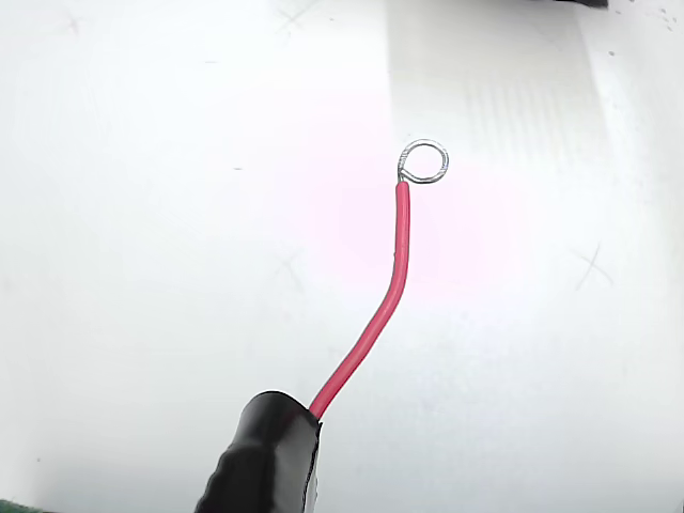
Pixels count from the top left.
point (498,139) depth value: 278 millimeters
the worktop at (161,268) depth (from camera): 251 millimeters
